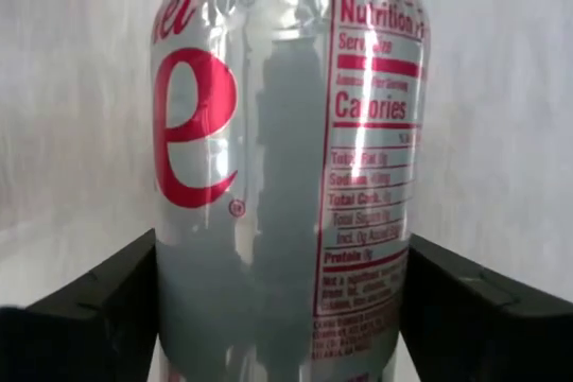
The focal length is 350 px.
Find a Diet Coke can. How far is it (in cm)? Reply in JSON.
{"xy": [291, 75], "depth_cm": 6.0}
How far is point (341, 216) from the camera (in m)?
0.064
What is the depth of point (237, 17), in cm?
6.0
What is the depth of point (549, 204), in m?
0.120
